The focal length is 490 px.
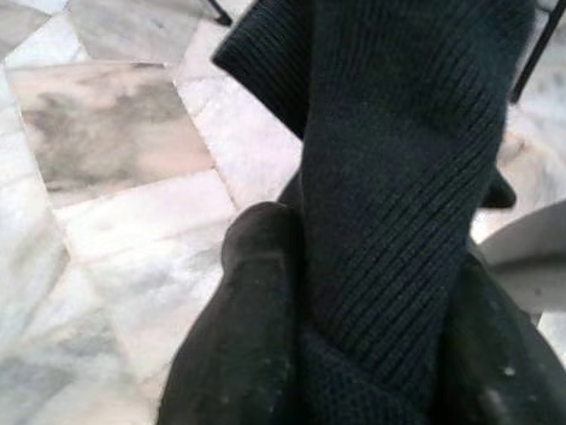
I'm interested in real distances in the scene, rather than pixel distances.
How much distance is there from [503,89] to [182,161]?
96.9cm

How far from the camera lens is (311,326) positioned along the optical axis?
61 millimetres

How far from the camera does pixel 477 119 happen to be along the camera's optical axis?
0.202 ft

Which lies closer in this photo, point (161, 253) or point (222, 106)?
point (161, 253)

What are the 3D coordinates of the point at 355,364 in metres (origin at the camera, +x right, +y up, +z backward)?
(0.009, -0.018, -0.057)

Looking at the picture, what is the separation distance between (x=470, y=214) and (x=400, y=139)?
13 mm

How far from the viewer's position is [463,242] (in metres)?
0.061

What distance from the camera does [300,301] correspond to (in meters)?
0.064

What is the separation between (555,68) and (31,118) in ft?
3.825

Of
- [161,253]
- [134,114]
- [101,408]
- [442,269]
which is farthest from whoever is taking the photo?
[134,114]

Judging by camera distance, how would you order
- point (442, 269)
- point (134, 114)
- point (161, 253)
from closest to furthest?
point (442, 269), point (161, 253), point (134, 114)

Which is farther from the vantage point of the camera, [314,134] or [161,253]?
[161,253]

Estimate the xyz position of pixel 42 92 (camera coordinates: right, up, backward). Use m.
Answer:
(-0.520, 0.262, -1.077)

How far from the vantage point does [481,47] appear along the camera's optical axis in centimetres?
6.1

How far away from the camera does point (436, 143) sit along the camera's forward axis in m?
0.062

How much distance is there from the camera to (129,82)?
1.087 meters

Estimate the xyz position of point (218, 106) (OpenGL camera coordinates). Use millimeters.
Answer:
(-138, 229, -1058)

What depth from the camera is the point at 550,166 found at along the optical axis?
3.185 feet

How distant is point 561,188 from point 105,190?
2.983 ft

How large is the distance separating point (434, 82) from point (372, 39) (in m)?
0.010

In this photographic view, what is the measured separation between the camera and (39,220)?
949 millimetres

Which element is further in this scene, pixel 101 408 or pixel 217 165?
pixel 217 165

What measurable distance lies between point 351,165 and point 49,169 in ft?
3.444
